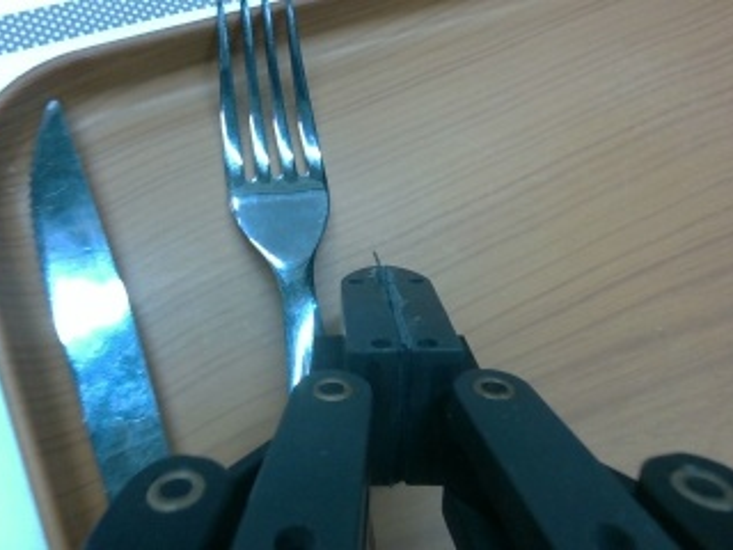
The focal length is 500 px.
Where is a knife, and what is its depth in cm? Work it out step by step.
Position in the image: (85, 319)
Opposite edges: (51, 307), (123, 286)
Apparent span = √((123 - 51)² + (307 - 286)²) = 75 px
Physical span ≈ 1.5 cm
Depth = focal length × physical span / apparent span = 500 × 1.5 / 75 = 10.0 cm
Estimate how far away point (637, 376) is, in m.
0.128
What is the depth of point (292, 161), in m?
0.125
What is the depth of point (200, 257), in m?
0.117
